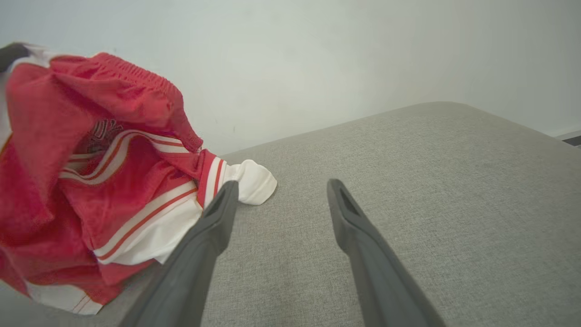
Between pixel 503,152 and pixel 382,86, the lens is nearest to pixel 503,152.
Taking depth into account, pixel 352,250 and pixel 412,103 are 61.6 centimetres apart.
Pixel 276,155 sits 37.0 centimetres from the camera.
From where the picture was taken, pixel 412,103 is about 57.2 centimetres away.
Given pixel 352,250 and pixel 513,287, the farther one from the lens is pixel 513,287.
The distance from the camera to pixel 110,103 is 16.4 centimetres.
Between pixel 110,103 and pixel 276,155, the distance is 23.5 centimetres.
